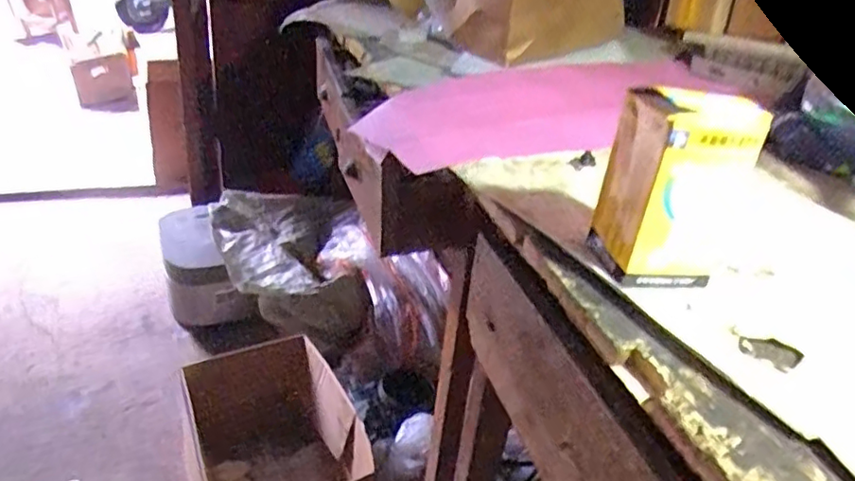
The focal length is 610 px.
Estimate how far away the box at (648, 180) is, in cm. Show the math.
Opposite edges: (703, 91), (651, 278)
True span ~ 13.2 cm
Apparent span = sqrt((703 - 651)**2 + (278 - 91)**2) = 194 px
Distance from the camera = focal length * true span / apparent span = 610 * 13.2 / 194 = 41.5 cm
